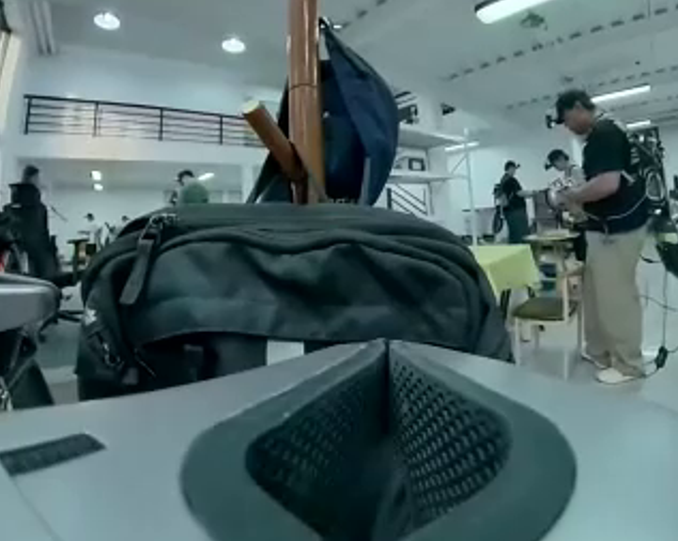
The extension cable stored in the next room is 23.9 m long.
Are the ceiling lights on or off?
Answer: The ceiling lights are on.
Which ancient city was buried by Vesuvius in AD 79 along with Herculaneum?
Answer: Pompeii was buried along with Herculaneum.
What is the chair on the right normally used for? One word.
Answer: Sitting
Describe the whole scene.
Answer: A large black bag sits close to the camera, in front of a brown wooden post with a dark blue item hanging on it. Behind it is a bright indoor space with white walls, a railed upper level and several people standing around. On the right, a person in a dark cap, dark shirt and tan trousers stands near a table and a chair.
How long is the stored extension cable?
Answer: The stored extension cable is 23.9 m long.
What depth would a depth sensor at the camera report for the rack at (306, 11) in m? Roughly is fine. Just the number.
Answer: 0.3
